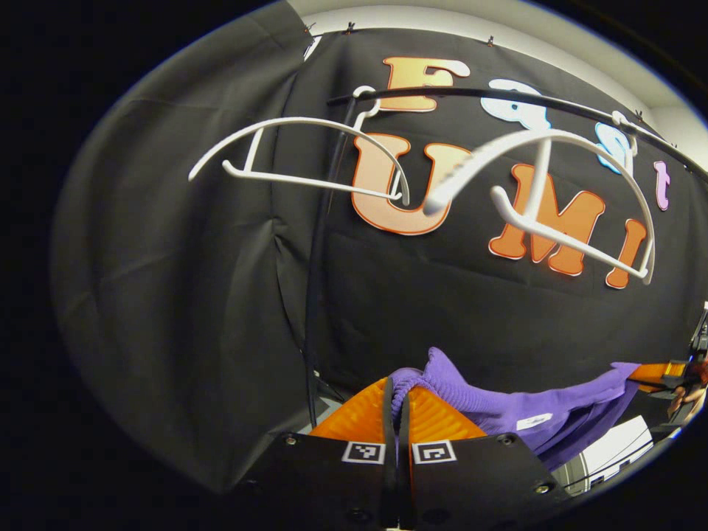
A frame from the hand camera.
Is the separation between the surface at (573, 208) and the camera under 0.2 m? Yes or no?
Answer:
No.
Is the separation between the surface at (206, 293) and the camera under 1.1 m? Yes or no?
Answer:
Yes.
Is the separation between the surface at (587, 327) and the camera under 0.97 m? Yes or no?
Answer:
Yes.
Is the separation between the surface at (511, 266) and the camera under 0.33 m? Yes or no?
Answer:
No.
